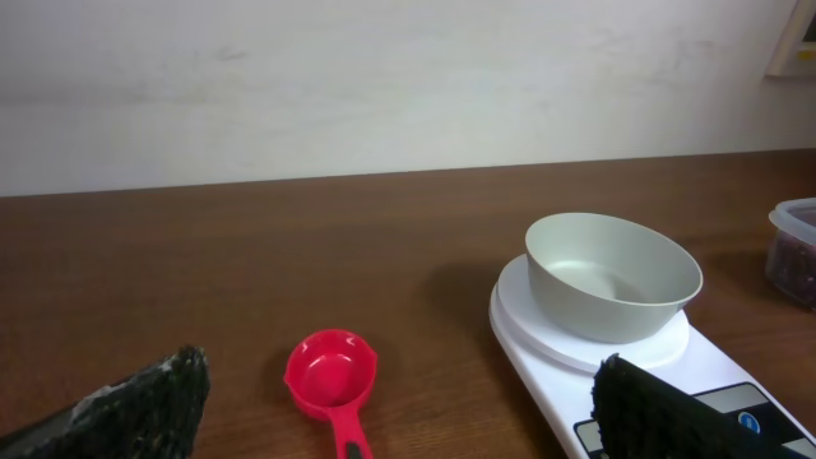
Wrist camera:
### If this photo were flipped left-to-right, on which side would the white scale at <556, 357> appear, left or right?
Left.

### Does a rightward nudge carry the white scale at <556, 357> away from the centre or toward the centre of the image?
Away from the centre.

